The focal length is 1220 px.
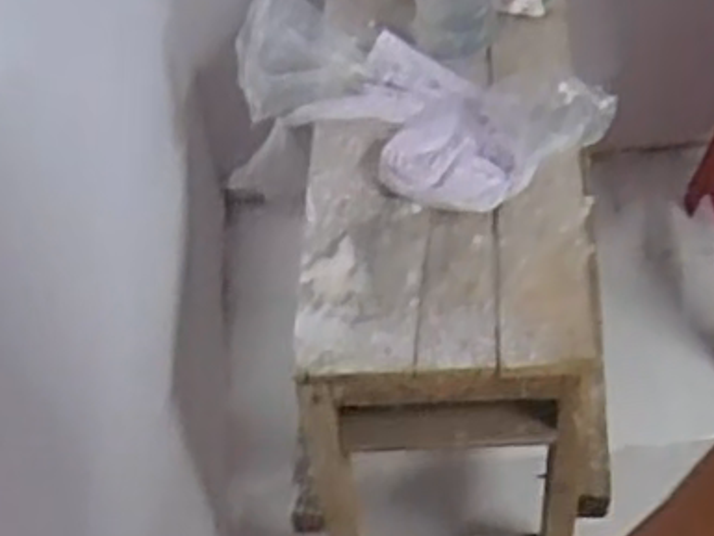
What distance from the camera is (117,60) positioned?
1.286 metres

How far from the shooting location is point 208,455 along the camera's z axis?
1.468m

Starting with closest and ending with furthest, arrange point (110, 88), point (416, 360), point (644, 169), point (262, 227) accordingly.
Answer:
point (416, 360), point (110, 88), point (262, 227), point (644, 169)

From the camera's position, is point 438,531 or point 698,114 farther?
point 698,114

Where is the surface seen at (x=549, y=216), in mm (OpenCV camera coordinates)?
(179, -48, 1122)

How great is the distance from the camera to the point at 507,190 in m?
1.134

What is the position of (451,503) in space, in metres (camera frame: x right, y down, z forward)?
(0.109, 0.271, 1.398)

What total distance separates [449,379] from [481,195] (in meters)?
0.185

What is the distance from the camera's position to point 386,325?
1.069 metres

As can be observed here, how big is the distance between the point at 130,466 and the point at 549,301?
59.2 centimetres

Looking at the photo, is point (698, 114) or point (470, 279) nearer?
point (470, 279)

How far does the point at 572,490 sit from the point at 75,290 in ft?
1.949

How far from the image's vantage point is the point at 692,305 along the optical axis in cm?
166.0

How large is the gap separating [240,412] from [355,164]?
0.439 metres

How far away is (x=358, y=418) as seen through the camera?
42.78 inches

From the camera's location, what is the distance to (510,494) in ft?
4.594

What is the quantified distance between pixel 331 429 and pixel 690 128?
86.6cm

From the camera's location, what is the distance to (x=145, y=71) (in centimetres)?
130.3

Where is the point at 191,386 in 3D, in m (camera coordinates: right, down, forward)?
(-0.196, 0.141, 1.462)

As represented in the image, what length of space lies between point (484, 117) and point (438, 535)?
49.6 centimetres

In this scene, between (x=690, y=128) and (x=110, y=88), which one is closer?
(x=110, y=88)

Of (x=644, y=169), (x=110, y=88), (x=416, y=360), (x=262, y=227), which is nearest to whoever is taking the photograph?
(x=416, y=360)

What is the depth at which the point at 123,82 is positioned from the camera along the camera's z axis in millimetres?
1305
